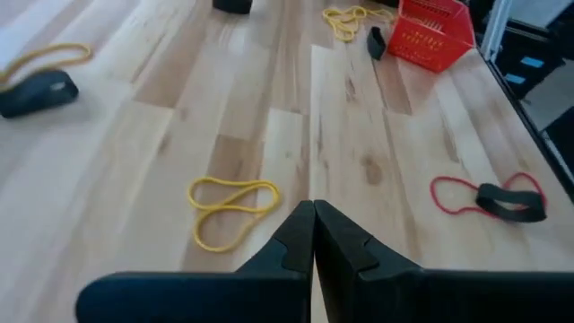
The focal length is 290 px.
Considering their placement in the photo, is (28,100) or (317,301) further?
(28,100)

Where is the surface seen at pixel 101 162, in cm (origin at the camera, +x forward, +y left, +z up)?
(22.2, 14.4, 0.1)

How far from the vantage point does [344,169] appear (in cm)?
27.8

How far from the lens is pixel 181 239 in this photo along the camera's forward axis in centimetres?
20.3

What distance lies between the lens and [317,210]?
0.09 meters

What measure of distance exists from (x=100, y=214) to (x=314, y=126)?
7.92 inches

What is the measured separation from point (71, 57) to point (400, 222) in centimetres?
34.5

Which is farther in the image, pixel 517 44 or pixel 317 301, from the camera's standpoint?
pixel 517 44

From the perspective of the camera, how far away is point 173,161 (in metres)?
0.24

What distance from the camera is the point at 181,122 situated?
0.863ft

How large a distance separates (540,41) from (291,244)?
2.477 feet

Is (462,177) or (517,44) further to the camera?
(517,44)

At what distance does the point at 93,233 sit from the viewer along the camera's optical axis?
191 mm

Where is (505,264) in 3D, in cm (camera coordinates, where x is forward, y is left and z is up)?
(25.7, -19.4, -9.0)

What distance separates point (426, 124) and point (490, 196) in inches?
4.35

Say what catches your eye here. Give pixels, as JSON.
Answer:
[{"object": "yellow rubber band", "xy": [228, 206]}]

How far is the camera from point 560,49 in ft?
1.91

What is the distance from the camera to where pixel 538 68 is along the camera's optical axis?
0.61 meters
